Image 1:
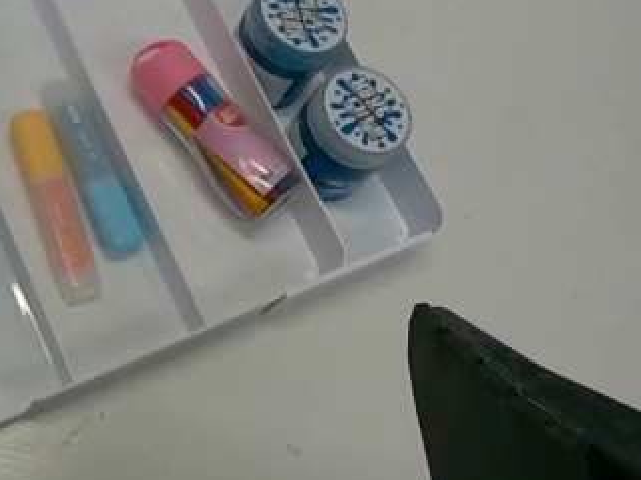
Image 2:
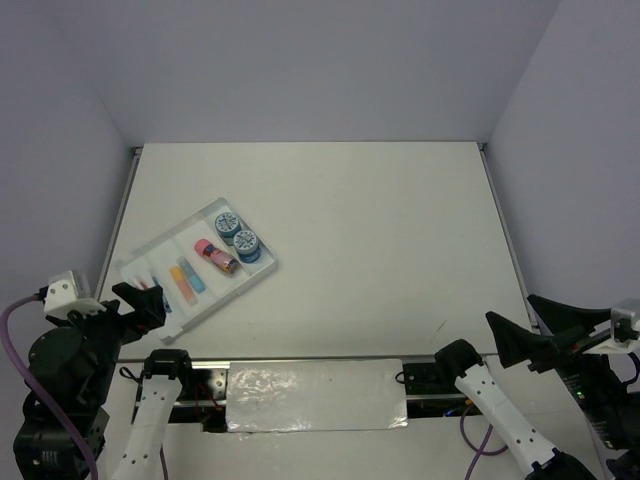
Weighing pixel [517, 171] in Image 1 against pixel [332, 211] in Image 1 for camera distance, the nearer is pixel [332, 211] in Image 1.
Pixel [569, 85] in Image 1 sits 695 millimeters from the camera.
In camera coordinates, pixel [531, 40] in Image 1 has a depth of 696 millimeters.
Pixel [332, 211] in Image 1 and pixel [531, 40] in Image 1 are 274 millimeters apart.
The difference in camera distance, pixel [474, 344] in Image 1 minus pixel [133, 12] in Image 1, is -411 millimeters.
